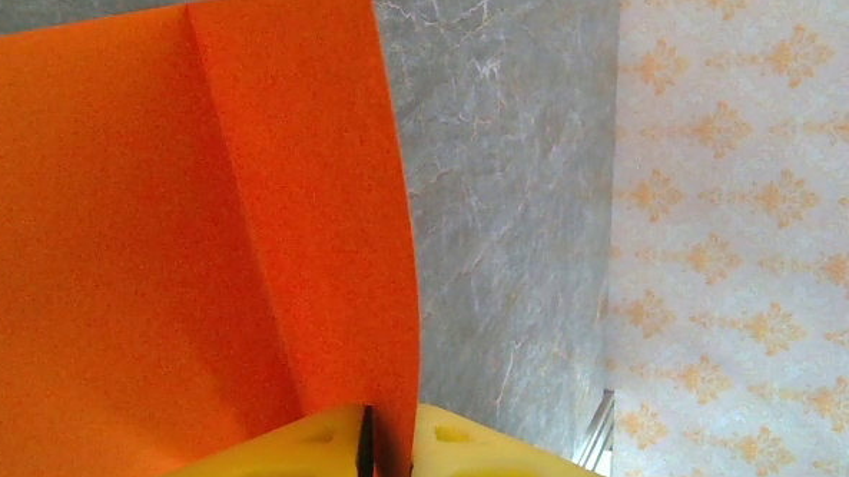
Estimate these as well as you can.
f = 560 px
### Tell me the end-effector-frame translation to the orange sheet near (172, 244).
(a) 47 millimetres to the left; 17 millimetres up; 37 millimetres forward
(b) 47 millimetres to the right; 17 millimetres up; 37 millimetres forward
a

